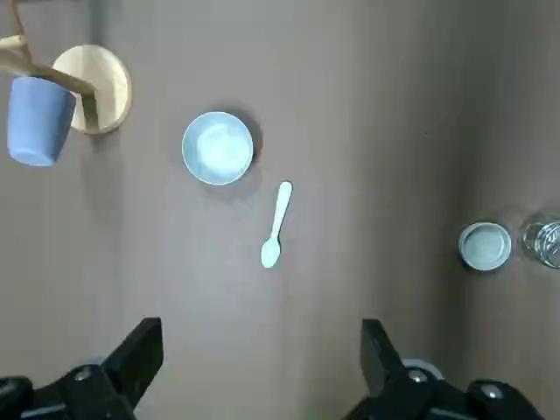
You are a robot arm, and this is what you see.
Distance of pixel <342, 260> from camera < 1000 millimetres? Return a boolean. true
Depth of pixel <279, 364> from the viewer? 660 millimetres
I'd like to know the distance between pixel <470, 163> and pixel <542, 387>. 447 millimetres
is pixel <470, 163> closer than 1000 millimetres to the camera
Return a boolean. true
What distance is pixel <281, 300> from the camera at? 641 millimetres
